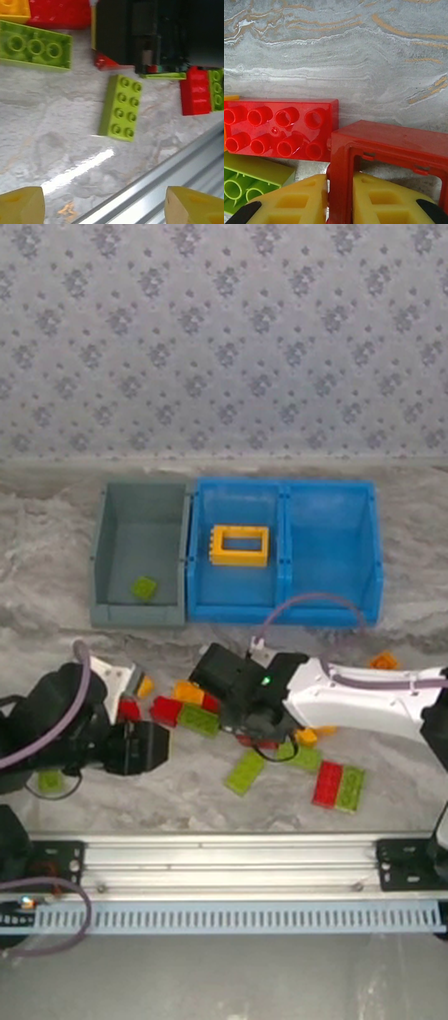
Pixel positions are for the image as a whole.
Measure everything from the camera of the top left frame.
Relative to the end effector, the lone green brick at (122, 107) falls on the right.
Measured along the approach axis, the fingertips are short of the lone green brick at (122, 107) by 16.3 centimetres.
